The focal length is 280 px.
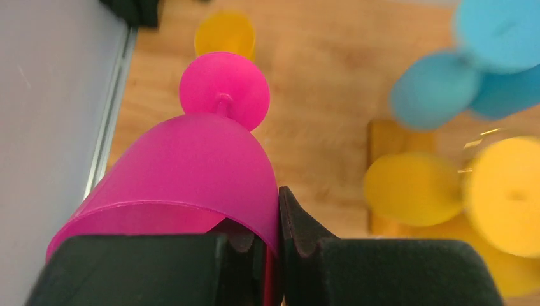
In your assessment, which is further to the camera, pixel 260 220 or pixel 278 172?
pixel 278 172

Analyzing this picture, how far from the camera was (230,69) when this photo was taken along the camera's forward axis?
217 mm

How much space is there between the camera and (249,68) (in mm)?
217

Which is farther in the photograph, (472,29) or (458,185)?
(458,185)

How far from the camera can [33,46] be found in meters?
0.387

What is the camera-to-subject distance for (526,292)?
0.253 metres

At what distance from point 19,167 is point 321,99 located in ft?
1.640

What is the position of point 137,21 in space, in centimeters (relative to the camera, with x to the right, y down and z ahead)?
(-26.3, -25.8, 52.3)

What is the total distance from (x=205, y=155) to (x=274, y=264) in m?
0.045

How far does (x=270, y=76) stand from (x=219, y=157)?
1.516 ft

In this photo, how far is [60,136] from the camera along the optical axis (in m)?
0.459

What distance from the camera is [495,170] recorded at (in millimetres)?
175

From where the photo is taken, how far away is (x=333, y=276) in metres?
0.031

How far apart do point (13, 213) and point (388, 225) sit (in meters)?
0.593

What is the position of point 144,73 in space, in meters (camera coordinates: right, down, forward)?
(-0.254, -0.160, 0.533)

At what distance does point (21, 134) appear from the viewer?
0.391 meters

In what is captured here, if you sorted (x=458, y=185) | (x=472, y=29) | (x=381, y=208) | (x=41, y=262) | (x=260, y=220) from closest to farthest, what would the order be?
1. (x=260, y=220)
2. (x=472, y=29)
3. (x=458, y=185)
4. (x=381, y=208)
5. (x=41, y=262)
